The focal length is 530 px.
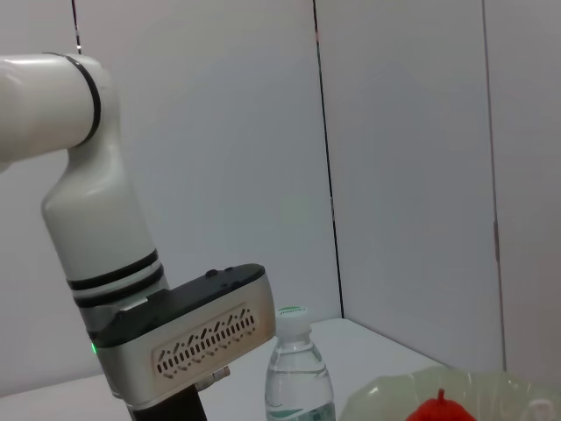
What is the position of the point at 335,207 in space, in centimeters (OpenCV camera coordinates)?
(9.0, -0.8, 98.2)

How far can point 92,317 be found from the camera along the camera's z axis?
1.111 feet

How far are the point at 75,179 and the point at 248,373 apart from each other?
0.522 metres

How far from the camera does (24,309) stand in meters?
0.814

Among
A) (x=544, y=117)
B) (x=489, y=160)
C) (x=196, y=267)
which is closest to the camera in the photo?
(x=544, y=117)

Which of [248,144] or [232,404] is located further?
[248,144]

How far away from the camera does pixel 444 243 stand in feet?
2.343

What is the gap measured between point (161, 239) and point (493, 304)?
0.519 m

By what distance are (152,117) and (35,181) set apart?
0.660ft

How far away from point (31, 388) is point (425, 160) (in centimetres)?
67.9

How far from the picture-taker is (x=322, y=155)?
3.206 feet

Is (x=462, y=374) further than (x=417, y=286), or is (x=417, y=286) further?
(x=417, y=286)

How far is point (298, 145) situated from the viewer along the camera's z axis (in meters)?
0.959

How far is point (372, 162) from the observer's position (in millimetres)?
851

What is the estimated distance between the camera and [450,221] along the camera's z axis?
697mm

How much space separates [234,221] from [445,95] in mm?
418

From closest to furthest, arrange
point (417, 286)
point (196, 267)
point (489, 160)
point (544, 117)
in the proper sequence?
1. point (544, 117)
2. point (489, 160)
3. point (417, 286)
4. point (196, 267)

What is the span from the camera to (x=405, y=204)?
783mm

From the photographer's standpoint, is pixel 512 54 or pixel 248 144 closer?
pixel 512 54

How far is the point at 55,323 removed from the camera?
2.726 ft

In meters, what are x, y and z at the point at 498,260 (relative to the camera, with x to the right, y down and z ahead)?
(0.249, 0.057, 0.630)

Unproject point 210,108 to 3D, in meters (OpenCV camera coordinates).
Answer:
(-0.128, -0.175, 0.898)

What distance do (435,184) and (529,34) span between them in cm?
22.7
